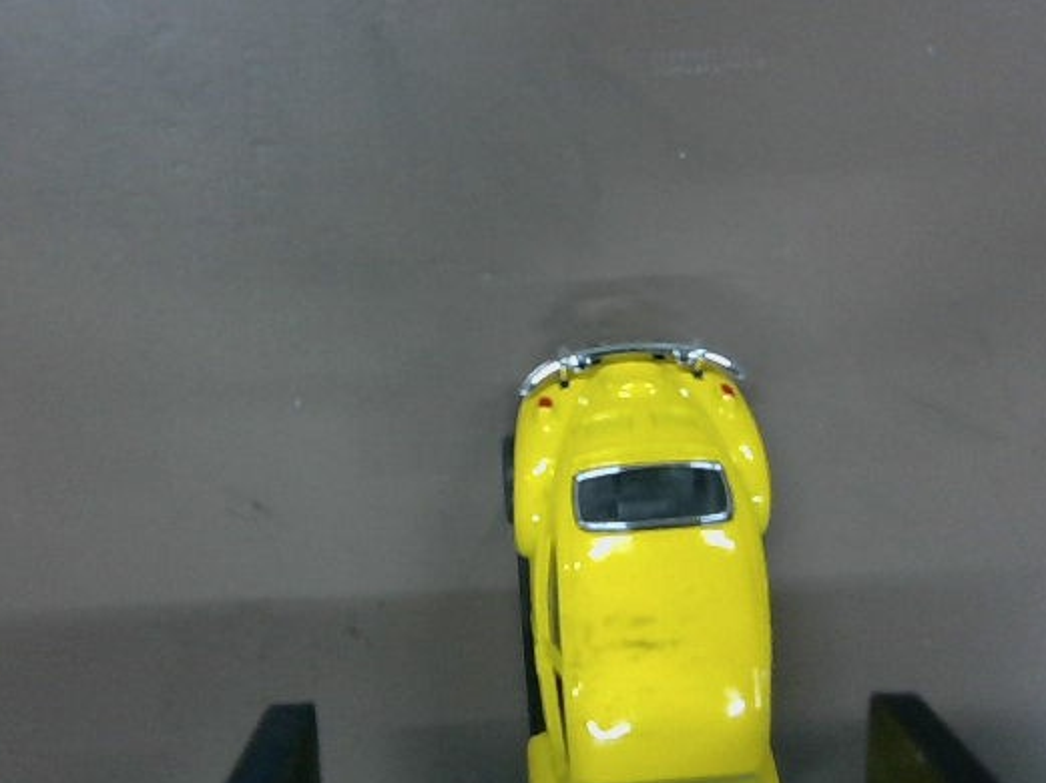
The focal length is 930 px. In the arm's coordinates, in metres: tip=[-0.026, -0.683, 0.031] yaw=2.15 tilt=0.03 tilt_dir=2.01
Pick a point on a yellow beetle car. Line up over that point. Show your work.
Yellow beetle car: pixel (637, 460)
Going straight down, the gripper lands at: (589, 727)
Error right in the image ~ 0.009 m
Error up in the image ~ 0.047 m
Image right, in the arm's axes = (cos(yaw), sin(yaw)) = (cos(2.15), sin(2.15)) = (-0.547, 0.837)
Image up, in the arm's axes = (-sin(yaw), cos(yaw)) = (-0.837, -0.547)
Move = error right * image right + error up * image up = 0.009 * (-0.547, 0.837) + 0.047 * (-0.837, -0.547) = (-0.044, -0.018) m
Goal = tip + move = (-0.026, -0.683) + (-0.044, -0.018) = (-0.070, -0.701) m
Distance to move = sqrt((-0.044)**2 + (-0.018)**2) = 0.048 m
Lined up before the move (within 0.02 m)? 0.048 >= 0.02, so no
